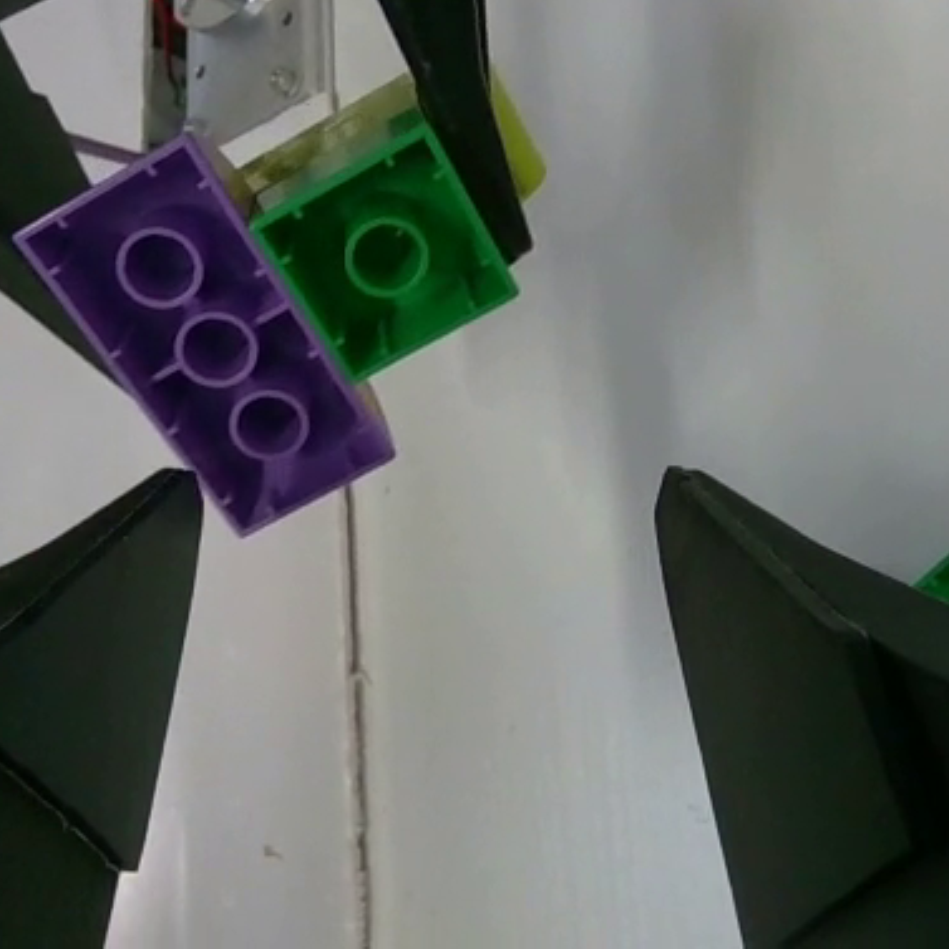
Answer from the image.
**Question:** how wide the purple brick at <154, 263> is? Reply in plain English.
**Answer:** The purple brick at <154, 263>: about 1.2 inches.

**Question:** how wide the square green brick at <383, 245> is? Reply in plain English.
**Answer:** The square green brick at <383, 245>: about 1.3 inches.

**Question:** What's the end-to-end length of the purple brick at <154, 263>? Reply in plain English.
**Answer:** around 2.5 inches

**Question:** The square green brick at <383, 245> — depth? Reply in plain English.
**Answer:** I'd say 6.5 inches.

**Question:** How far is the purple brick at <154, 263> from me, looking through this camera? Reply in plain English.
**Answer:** It's 6.3 inches away.

